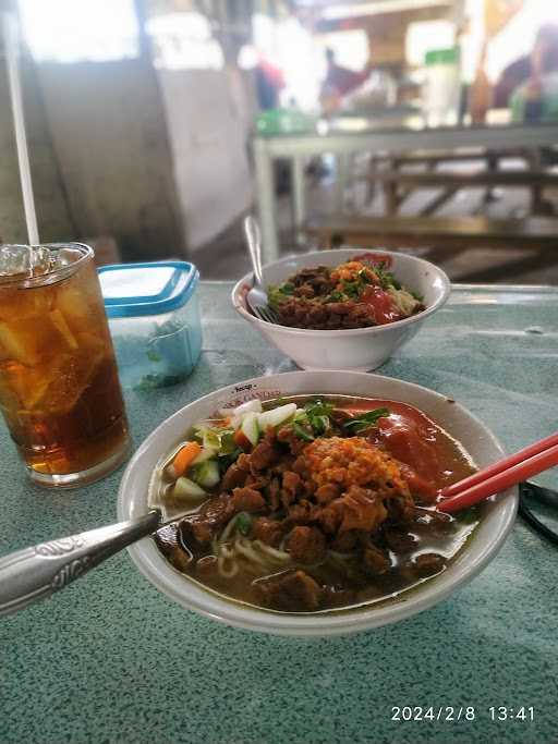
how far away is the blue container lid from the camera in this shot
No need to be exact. approximately 59 centimeters
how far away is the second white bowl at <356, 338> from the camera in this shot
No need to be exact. approximately 55 centimeters
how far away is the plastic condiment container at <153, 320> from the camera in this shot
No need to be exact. approximately 58 centimeters
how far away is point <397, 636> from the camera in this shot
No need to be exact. approximately 40 centimeters
